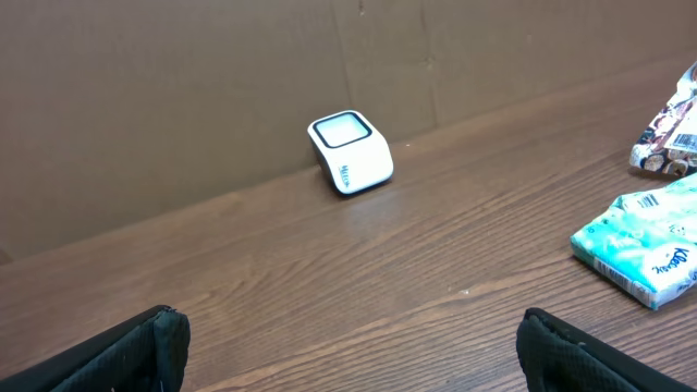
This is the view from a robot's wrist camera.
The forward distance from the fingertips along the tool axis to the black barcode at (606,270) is 15.6cm.
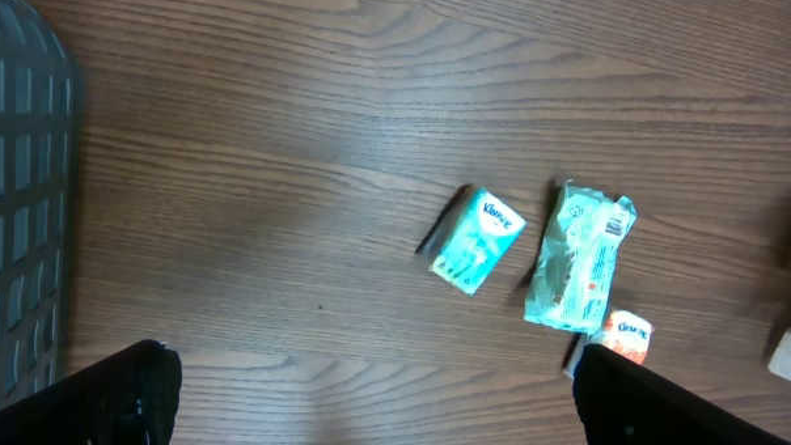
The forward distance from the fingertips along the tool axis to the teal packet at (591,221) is 23.3cm.
